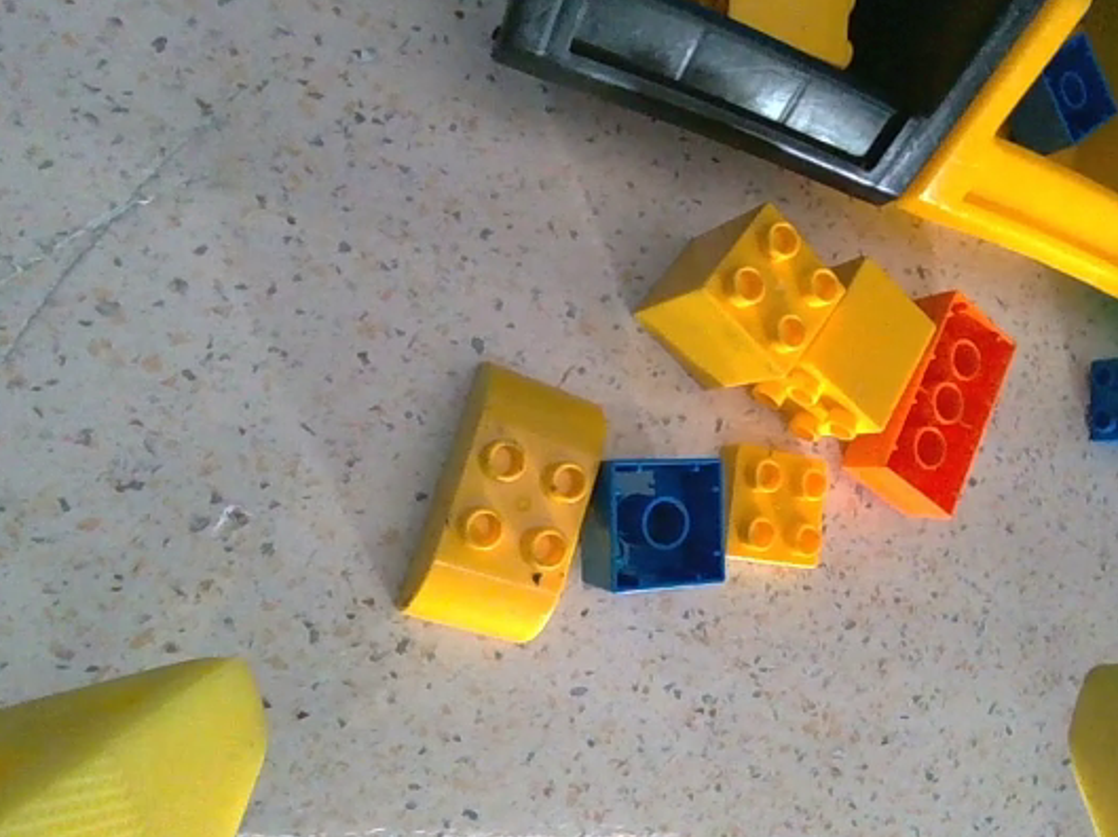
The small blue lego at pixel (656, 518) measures four centimetres across.
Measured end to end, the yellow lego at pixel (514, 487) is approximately six centimetres.
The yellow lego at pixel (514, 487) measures three centimetres across.
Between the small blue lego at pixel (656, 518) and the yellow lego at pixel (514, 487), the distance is four centimetres.
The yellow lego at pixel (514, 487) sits nineteen centimetres from the camera.
